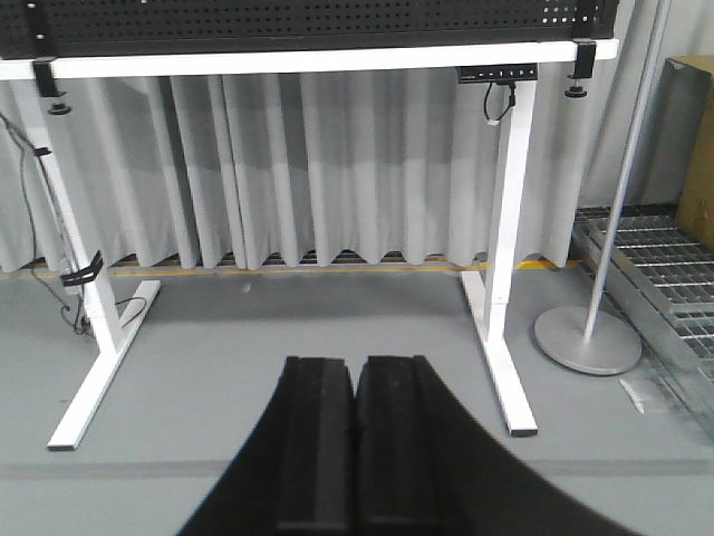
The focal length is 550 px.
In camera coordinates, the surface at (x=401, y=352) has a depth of 155cm.
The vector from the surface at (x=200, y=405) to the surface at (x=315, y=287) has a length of 59cm.
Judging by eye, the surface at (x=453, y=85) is 162cm from the camera.
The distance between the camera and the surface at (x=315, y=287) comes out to 184cm.
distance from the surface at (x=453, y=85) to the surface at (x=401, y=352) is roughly 79cm
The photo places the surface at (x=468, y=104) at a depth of 163cm.
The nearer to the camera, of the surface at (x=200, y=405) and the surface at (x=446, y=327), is the surface at (x=200, y=405).
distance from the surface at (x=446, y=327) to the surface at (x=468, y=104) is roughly 66cm
